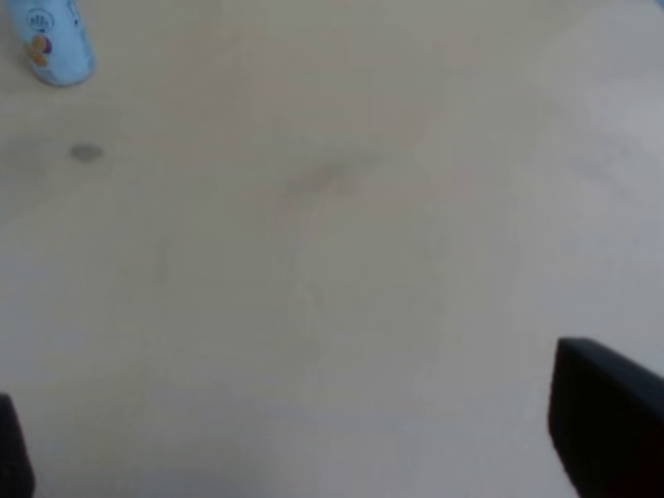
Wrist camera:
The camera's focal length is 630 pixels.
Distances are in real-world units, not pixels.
(1) what is distance between the spot at (x=320, y=246) and the spot at (x=553, y=175)
No need to be exact. Reply in plain English.
Solution: In the real scene, the spot at (x=320, y=246) and the spot at (x=553, y=175) are separated by 18 cm, point to point.
(2) I want to know how far the spot at (x=542, y=466) is from the camera. No need to be exact. Reply in plain English.
Solution: From the viewpoint of this photo, the spot at (x=542, y=466) is 35 cm away.
(3) Tell me the distance from the viewpoint to the spot at (x=119, y=466). No need to be exact. Reply in plain English.
Solution: From the viewpoint of this photo, the spot at (x=119, y=466) is 34 cm away.
(4) Judging by depth only, is the spot at (x=11, y=383) nearer to the viewer than the spot at (x=140, y=159)? (Y/N)
Solution: Y
(5) What's the z-distance of the spot at (x=440, y=37) from the camera? No need to be exact. Reply in plain English.
Solution: The camera sees the spot at (x=440, y=37) at a depth of 54 cm.
(6) Compute the depth of the spot at (x=320, y=246) in camera coordinates. No need to be exact. Reply in plain English.
Solution: The depth of the spot at (x=320, y=246) is 42 cm.
(7) Please tell me the depth of the spot at (x=553, y=175) as seen from the camera. No need to be exact. Reply in plain English.
Solution: Relative to the camera, the spot at (x=553, y=175) sits at a depth of 46 cm.
